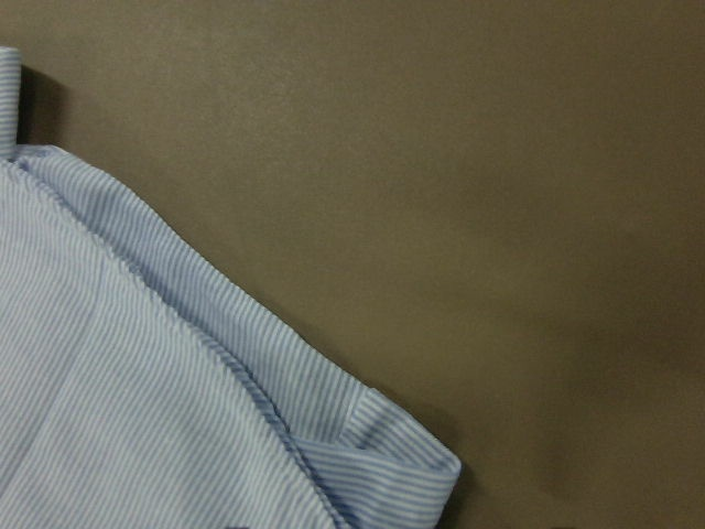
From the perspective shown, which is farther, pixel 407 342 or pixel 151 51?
pixel 151 51

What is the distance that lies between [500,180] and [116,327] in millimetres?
147

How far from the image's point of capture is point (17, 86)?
21.3 cm

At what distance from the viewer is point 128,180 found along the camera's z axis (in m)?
0.21

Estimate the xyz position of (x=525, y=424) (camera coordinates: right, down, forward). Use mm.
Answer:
(54, 51, 161)

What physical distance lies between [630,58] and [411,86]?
0.07 metres

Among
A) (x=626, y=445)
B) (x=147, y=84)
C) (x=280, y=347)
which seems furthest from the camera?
(x=147, y=84)

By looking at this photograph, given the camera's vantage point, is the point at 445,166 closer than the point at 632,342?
No

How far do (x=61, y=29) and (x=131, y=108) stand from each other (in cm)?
5.8

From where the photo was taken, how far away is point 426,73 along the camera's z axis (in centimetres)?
18.1

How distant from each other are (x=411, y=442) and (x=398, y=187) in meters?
0.09

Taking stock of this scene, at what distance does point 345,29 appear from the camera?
0.628ft

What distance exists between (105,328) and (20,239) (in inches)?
2.06

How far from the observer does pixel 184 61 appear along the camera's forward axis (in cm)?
20.8

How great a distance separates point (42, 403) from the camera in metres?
0.19

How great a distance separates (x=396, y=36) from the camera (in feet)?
0.61

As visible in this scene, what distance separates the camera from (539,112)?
170mm

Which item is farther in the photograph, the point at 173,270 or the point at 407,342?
the point at 173,270

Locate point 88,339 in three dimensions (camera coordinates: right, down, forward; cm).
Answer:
(-9.9, 2.9, 19.0)

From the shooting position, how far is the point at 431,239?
0.573 ft

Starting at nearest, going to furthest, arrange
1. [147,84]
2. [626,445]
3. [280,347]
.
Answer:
[626,445]
[280,347]
[147,84]

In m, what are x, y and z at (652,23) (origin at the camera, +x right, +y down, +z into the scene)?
(0.097, -0.077, 0.164)

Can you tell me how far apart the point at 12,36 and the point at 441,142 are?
0.681 ft
